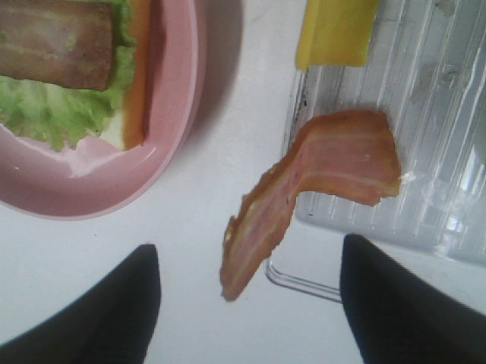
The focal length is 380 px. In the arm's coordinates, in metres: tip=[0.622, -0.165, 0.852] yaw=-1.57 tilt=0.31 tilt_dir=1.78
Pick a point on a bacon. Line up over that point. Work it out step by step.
Bacon: at (342, 155)
Going straight down, the gripper lands at: (256, 237)
Gap right in the picture: about 0.025 m
Gap up in the picture: about 0.007 m
Picture right, in the arm's axes = (cos(yaw), sin(yaw)) = (cos(-1.57), sin(-1.57)) = (0.001, -1.000)
Picture up, in the arm's axes = (-sin(yaw), cos(yaw)) = (1.000, 0.001)
Move = gap right * picture right + gap up * picture up = 0.025 * (0.001, -1.000) + 0.007 * (1.000, 0.001) = (0.007, -0.025) m
Target = tip + move = (0.622, -0.165) + (0.007, -0.025) = (0.629, -0.190) m
Distance to move = sqrt(0.007^2 + (-0.025)^2) = 0.026 m
Lined up before the move (within 0.02 m)? 0.026 >= 0.02, so no
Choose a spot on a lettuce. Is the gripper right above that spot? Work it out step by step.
Lettuce: at (53, 114)
Going straight down, the gripper lands at: (256, 237)
Gap right in the picture: about -0.133 m
Gap up in the picture: about 0.016 m
Picture right, in the arm's axes = (cos(yaw), sin(yaw)) = (cos(-1.57), sin(-1.57)) = (0.001, -1.000)
Picture up, in the arm's axes = (-sin(yaw), cos(yaw)) = (1.000, 0.001)
Move = gap right * picture right + gap up * picture up = -0.133 * (0.001, -1.000) + 0.016 * (1.000, 0.001) = (0.016, 0.133) m
Target = tip + move = (0.622, -0.165) + (0.016, 0.133) = (0.638, -0.032) m
Distance to move = sqrt(0.016^2 + 0.133^2) = 0.134 m
Lined up (within 0.02 m)? 0.134 >= 0.02, so no
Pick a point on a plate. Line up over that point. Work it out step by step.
Plate: at (88, 181)
Going straight down, the gripper lands at: (256, 237)
Gap right in the picture: about -0.127 m
Gap up in the picture: about -0.031 m (as if seen from straight overhead; perspective puts the point's pixel above the landing spot)
Picture right, in the arm's axes = (cos(yaw), sin(yaw)) = (cos(-1.57), sin(-1.57)) = (0.001, -1.000)
Picture up, in the arm's axes = (-sin(yaw), cos(yaw)) = (1.000, 0.001)
Move = gap right * picture right + gap up * picture up = -0.127 * (0.001, -1.000) + (-0.031) * (1.000, 0.001) = (-0.031, 0.127) m
Target = tip + move = (0.622, -0.165) + (-0.031, 0.127) = (0.591, -0.038) m
Distance to move = sqrt((-0.031)^2 + 0.127^2) = 0.131 m
Lined up before the move (within 0.02 m)? 0.131 >= 0.02, so no
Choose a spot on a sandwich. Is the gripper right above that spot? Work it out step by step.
Sandwich: at (74, 54)
Going straight down, the gripper lands at: (256, 237)
Gap right in the picture: about -0.110 m
Gap up in the picture: about 0.049 m
Picture right, in the arm's axes = (cos(yaw), sin(yaw)) = (cos(-1.57), sin(-1.57)) = (0.001, -1.000)
Picture up, in the arm's axes = (-sin(yaw), cos(yaw)) = (1.000, 0.001)
Move = gap right * picture right + gap up * picture up = -0.110 * (0.001, -1.000) + 0.049 * (1.000, 0.001) = (0.049, 0.110) m
Target = tip + move = (0.622, -0.165) + (0.049, 0.110) = (0.671, -0.055) m
Distance to move = sqrt(0.049^2 + 0.110^2) = 0.120 m
Lined up (within 0.02 m)? 0.120 >= 0.02, so no
